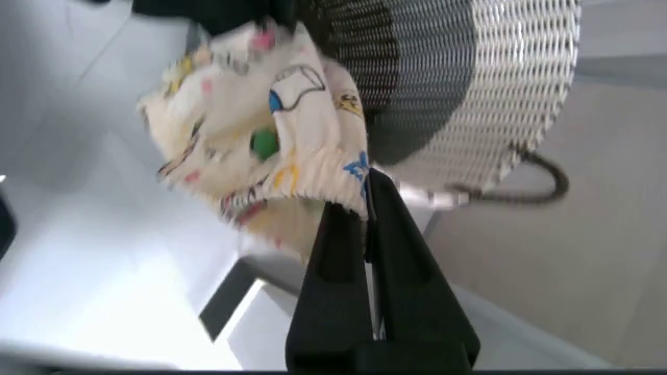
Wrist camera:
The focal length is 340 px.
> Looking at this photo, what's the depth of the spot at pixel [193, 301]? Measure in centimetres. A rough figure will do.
In this image, the depth of the spot at pixel [193, 301] is roughly 71 cm.
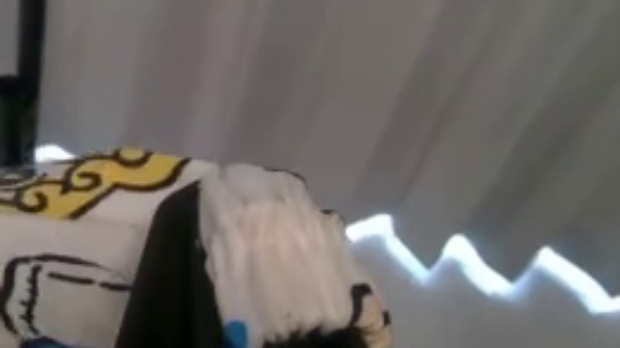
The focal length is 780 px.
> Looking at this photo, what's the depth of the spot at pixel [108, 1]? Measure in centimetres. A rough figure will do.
In this image, the depth of the spot at pixel [108, 1] is roughly 119 cm.
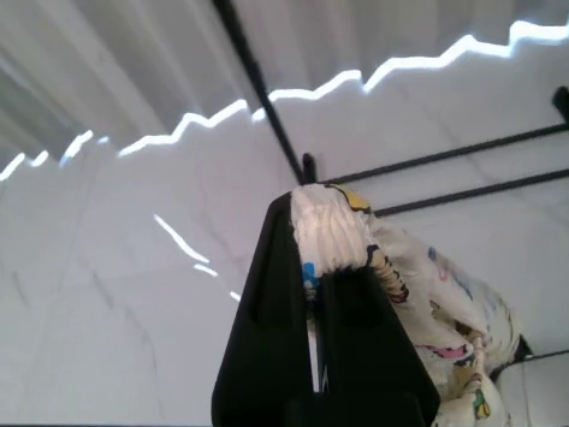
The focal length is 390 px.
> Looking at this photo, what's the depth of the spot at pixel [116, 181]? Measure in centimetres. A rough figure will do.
In this image, the depth of the spot at pixel [116, 181] is roughly 148 cm.
